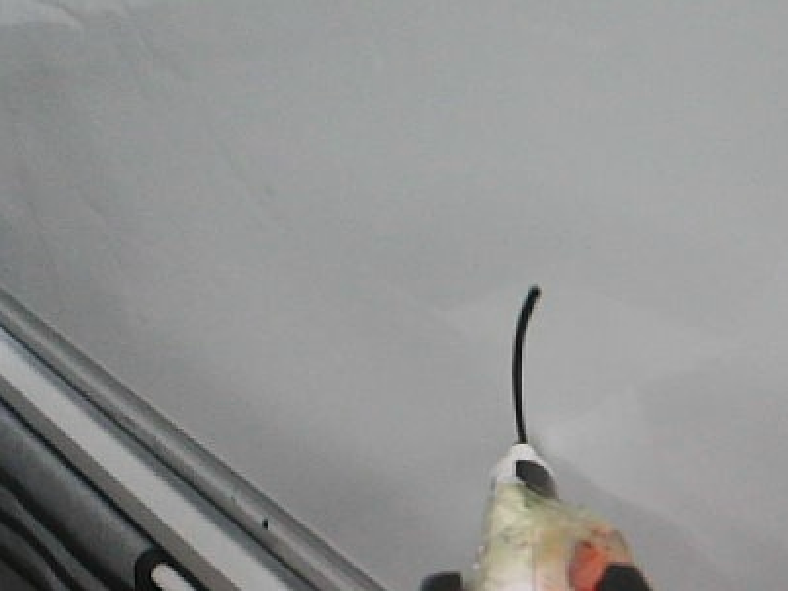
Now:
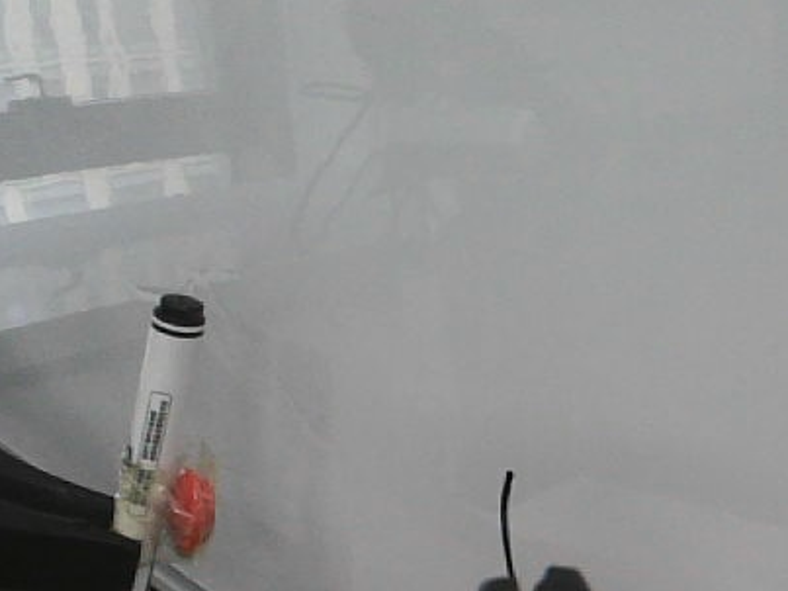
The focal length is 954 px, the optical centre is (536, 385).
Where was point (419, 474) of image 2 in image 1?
[397, 281]
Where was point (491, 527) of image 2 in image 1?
[484, 356]
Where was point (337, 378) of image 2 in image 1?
[298, 149]
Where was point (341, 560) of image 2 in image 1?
[287, 368]
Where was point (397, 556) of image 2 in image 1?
[359, 373]
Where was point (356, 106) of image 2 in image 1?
out of view
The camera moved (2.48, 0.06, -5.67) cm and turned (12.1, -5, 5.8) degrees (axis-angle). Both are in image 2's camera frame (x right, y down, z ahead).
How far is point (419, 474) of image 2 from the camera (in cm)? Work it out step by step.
Match in image 1: (397, 281)
Lens distortion: small
Corrected for the turn = (397, 281) rotated by (-12.1, 5, -5.8) degrees = (482, 493)
Disparity in x = 482 - 419 = 63 px
Pixels from centre = 482 - 536 = -54 px
Depth = (focal length * move right - pixels from centre * move ahead) / disparity = (954 * 2.48 - (-54) * (-5.67)) / 63 = (2365.92 - 306.18) / 63 = 2059.74 / 63 = 32.7 cm
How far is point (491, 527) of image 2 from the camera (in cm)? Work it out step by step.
Match in image 1: (484, 356)
Lens distortion: small
Corrected for the turn = (484, 356) rotated by (-12.1, 5, -5.8) degrees = (575, 560)
Disparity in x = 575 - 491 = 84 px
Pixels from centre = 575 - 536 = 39 px
Depth = (focal length * move right - pixels from centre * move ahead) / disparity = (954 * 2.48 - 39 * (-5.67)) / 84 = (2365.92 - (-221.13)) / 84 = 2587.05 / 84 = 30.8 cm
